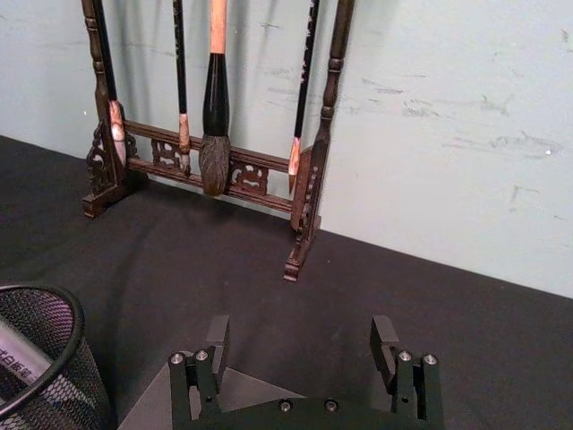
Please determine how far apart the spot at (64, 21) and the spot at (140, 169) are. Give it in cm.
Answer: 21.5 cm
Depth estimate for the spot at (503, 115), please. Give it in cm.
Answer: 31.1 cm
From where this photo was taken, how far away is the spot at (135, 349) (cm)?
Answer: 28.0 cm
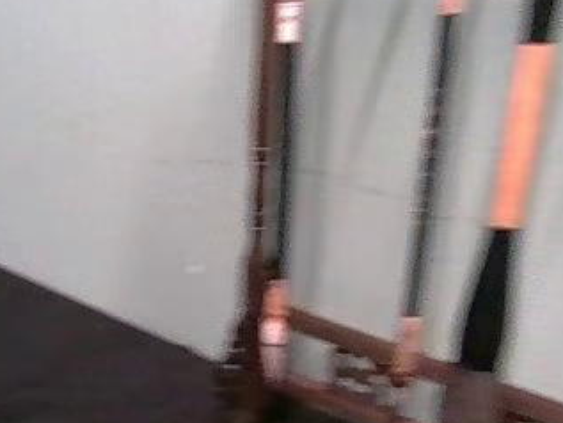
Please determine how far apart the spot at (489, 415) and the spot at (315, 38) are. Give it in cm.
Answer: 24.5 cm
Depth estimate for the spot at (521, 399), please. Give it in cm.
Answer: 35.7 cm
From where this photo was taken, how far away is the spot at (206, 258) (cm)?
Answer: 55.7 cm
